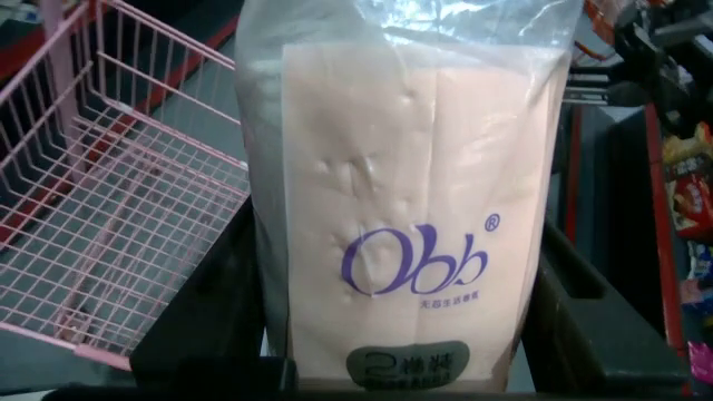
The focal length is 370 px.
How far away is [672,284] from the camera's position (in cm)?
96.8

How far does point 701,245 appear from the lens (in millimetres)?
999

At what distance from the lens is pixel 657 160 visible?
3.812ft

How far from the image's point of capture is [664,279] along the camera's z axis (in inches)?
38.77
